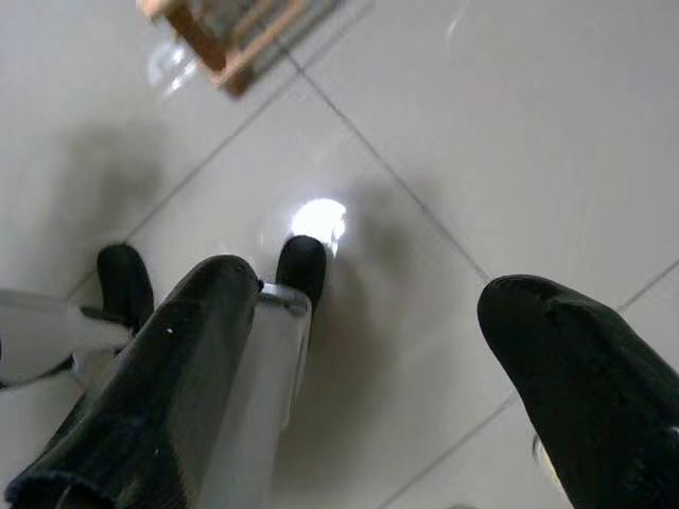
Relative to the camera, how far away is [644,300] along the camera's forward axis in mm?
605

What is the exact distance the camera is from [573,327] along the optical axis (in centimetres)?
6.9

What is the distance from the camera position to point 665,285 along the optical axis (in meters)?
0.601

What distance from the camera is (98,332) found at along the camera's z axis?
53.0 centimetres

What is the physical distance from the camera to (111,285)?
2.016ft

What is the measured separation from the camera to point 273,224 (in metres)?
0.619

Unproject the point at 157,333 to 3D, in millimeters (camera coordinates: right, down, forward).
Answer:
(-28, 13, 65)

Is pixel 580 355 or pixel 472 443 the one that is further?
pixel 472 443

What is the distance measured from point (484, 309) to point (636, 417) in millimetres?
43

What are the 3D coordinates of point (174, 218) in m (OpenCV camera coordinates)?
(-0.239, -0.048, 0.622)

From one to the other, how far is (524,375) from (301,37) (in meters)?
0.610

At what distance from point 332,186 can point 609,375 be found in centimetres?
56.3

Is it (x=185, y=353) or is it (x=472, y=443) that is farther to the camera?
(x=472, y=443)

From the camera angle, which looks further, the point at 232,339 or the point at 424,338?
the point at 424,338

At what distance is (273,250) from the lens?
0.624 meters

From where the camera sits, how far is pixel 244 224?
24.35 inches

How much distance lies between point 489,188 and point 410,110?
0.514ft

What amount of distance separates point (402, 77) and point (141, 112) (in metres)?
0.379

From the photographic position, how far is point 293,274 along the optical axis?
605mm

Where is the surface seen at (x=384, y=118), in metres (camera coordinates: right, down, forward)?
(0.067, -0.189, 0.597)
